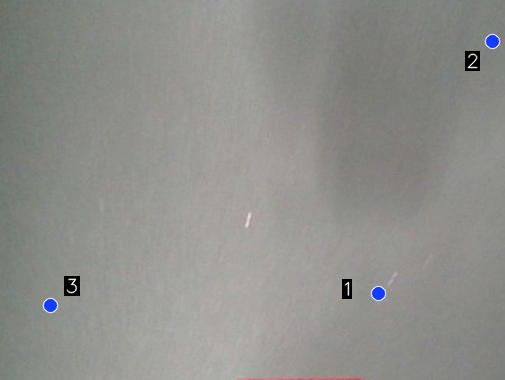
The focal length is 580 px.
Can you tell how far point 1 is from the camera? 9.9 inches
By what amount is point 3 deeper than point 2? 1.7 inches
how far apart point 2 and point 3 8.7 inches
